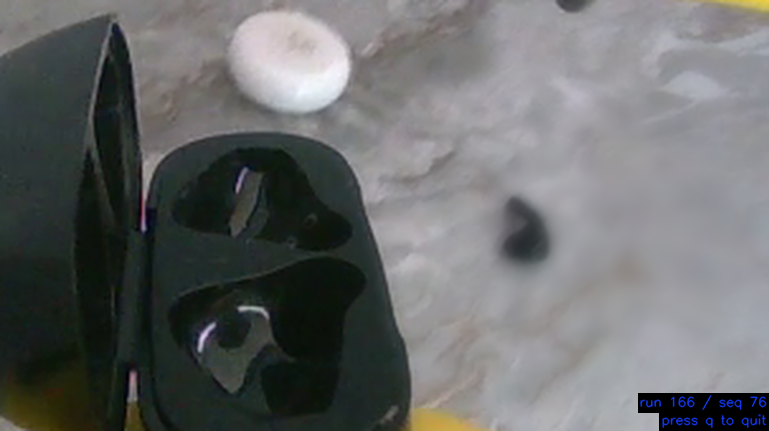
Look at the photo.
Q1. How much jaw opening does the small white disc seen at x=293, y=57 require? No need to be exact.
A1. 5 cm

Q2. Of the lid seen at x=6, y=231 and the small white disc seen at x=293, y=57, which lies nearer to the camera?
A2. the lid

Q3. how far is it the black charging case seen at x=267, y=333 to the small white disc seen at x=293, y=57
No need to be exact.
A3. 31 cm

